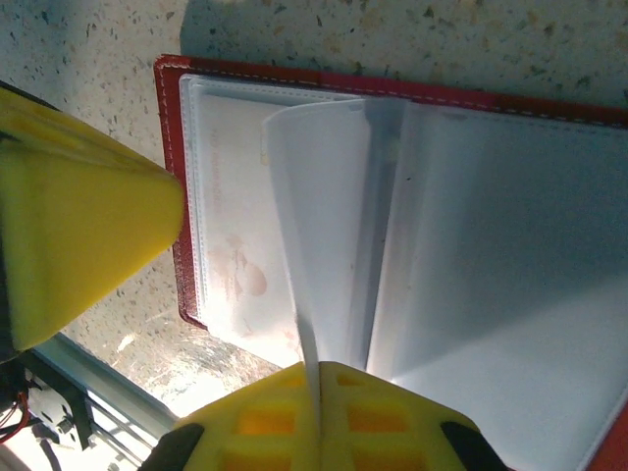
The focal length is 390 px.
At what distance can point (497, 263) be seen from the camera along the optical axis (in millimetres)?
94

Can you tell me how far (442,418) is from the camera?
2.50 inches

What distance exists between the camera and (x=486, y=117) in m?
0.09

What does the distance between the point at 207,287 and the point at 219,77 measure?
78mm

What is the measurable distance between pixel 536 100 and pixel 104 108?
148 mm

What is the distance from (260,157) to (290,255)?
3.1 centimetres

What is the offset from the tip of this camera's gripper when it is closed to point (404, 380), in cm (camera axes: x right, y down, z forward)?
(2.7, 1.0, 2.9)

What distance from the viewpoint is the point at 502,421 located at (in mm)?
109

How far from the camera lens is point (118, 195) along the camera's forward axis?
0.07 m

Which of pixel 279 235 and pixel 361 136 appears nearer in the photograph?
pixel 361 136

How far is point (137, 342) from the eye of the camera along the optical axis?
0.689ft

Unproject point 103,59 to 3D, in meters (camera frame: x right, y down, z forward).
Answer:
(-0.077, -0.066, 0.139)

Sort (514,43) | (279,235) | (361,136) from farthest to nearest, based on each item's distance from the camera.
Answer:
(279,235) > (361,136) > (514,43)

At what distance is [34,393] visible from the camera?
0.32 meters

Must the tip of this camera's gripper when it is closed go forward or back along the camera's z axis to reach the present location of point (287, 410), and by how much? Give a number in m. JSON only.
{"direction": "back", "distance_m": 0.023}

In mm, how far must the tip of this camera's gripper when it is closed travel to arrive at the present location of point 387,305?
34

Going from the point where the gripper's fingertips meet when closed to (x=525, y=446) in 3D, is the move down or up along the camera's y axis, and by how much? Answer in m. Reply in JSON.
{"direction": "down", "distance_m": 0.024}

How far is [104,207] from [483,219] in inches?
3.22

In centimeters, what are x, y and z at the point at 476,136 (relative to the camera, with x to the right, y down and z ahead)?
(3.7, -2.4, 8.8)

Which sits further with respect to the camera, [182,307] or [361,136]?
[182,307]

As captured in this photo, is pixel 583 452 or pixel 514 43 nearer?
pixel 514 43

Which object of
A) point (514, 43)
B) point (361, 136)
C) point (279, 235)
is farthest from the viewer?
point (279, 235)

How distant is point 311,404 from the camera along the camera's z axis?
0.07m

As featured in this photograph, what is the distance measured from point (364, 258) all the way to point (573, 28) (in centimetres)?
7.0

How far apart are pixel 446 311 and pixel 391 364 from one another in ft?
0.10

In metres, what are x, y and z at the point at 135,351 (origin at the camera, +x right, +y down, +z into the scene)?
(-0.101, 0.063, 0.215)

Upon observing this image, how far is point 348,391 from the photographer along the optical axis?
0.243 feet
